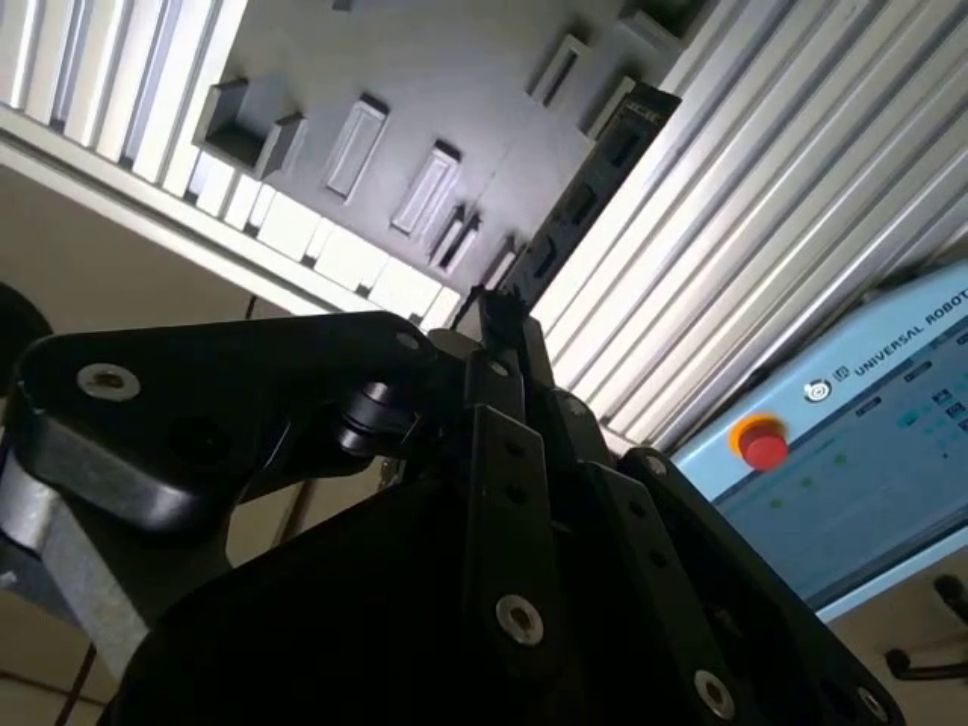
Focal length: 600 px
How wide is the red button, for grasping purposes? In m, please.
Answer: around 0.027 metres
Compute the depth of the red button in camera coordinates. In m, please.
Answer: around 0.388 metres
